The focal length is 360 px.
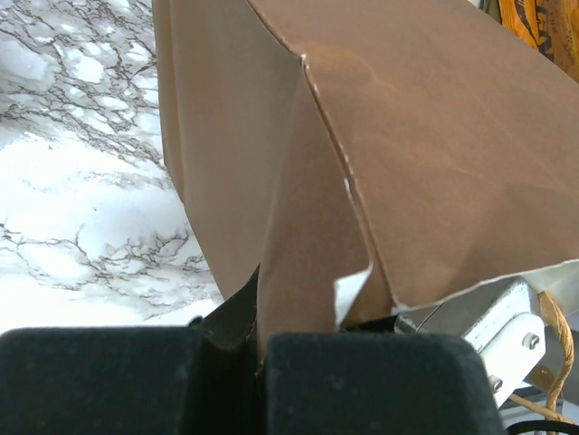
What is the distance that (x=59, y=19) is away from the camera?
288mm

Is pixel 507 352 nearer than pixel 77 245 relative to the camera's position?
Yes

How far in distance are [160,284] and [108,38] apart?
22.5 cm

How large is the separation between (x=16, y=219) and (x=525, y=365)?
34.9 centimetres

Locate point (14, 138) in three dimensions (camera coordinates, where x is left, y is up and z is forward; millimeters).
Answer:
(222, 67, 280)

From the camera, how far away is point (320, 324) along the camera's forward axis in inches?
3.14

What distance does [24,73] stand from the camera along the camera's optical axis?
28.0cm

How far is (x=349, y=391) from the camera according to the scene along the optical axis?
30 mm

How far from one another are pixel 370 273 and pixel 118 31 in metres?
0.337

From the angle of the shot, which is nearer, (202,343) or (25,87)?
(202,343)

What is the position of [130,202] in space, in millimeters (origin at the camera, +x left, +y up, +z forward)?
(148, 18, 324)

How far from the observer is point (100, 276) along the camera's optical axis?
1.041ft

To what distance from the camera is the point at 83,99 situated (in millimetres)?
300

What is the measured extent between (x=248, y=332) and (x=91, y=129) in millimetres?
300

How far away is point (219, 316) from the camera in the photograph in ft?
0.281

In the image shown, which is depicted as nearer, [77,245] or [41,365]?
[41,365]

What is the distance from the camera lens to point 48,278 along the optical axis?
0.980ft
